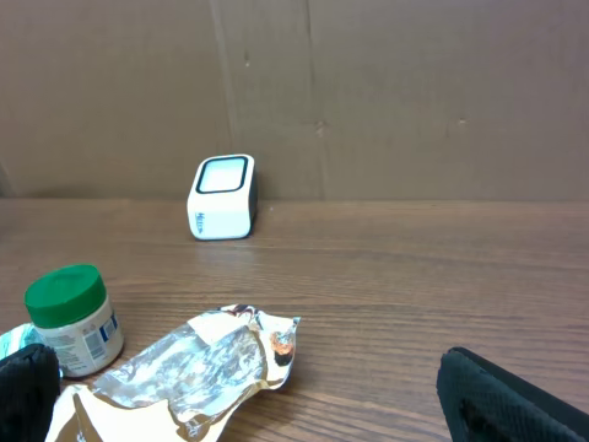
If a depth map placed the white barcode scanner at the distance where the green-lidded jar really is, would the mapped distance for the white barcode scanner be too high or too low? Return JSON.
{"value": "too low"}
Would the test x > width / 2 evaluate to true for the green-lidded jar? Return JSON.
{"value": "no"}
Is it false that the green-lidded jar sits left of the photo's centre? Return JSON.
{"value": "no"}
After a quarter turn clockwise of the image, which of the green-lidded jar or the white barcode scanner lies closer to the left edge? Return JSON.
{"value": "the green-lidded jar"}
